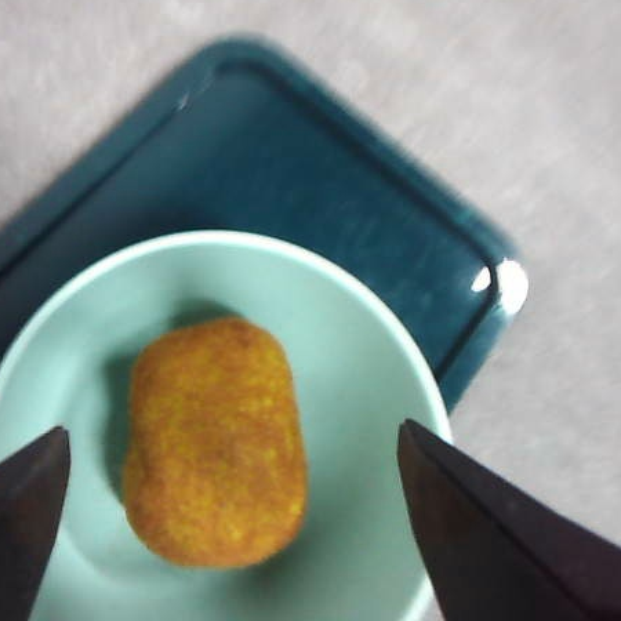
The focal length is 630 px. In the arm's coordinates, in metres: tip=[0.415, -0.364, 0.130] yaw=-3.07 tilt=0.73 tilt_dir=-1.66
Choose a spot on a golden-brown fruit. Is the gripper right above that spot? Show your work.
Golden-brown fruit: pixel (215, 461)
Spot straight below the gripper: (216, 463)
Error right in the image ≈ 0.000 m
Error up in the image ≈ 0.001 m
Image right, in the arm's axes = (cos(yaw), sin(yaw)) = (cos(-3.07), sin(-3.07)) = (-0.997, -0.072)
Image up, in the arm's axes = (-sin(yaw), cos(yaw)) = (0.072, -0.997)
Move = error right × image right + error up × image up = 0.000 × (-0.997, -0.072) + 0.001 × (0.072, -0.997) = (0.000, -0.001) m
Goal = tip + move = (0.415, -0.364) + (0.000, -0.001) = (0.415, -0.365) m
Distance to move = √(0.000² + (-0.001)²) = 0.001 m
Lined up (within 0.02 m)? 0.001 < 0.02, so yes
